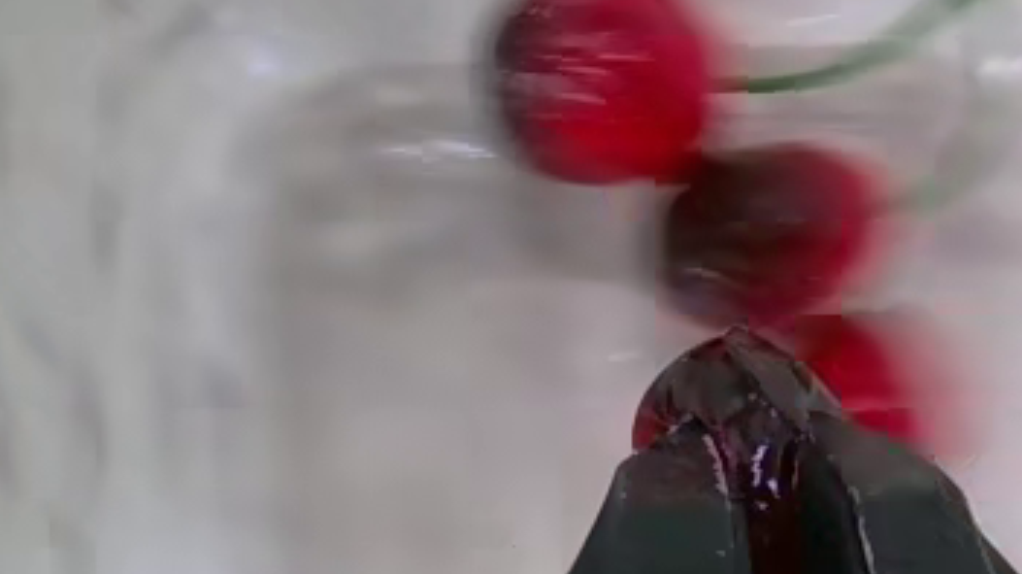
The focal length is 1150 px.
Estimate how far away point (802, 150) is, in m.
0.154
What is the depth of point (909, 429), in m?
0.160
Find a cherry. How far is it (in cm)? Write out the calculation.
Pixel: (601, 53)
Edges: (493, 77), (714, 77)
Span in pixels = 714 - 493 = 221 px
Physical span: about 2.8 cm
Depth = focal length * physical span / span in pixels = 1150 * 2.8 / 221 = 14.6 cm
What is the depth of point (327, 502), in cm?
15.5
